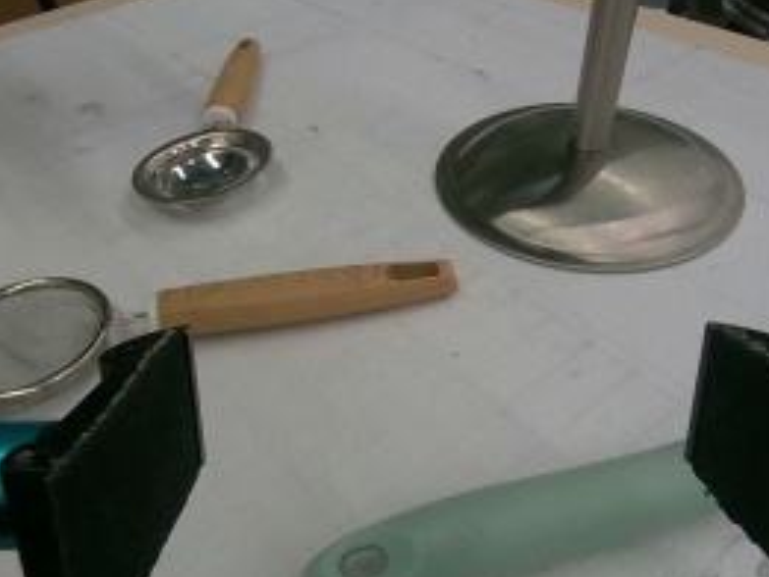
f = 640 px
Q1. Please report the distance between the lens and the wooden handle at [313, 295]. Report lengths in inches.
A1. 9.8 in

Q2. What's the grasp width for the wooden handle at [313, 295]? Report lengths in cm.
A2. 1.9 cm

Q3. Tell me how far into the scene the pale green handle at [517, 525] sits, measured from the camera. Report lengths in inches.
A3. 6.8 in

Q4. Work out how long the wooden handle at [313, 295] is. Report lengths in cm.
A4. 11.6 cm

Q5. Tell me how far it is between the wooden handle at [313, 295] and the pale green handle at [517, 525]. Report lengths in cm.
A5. 12.0 cm

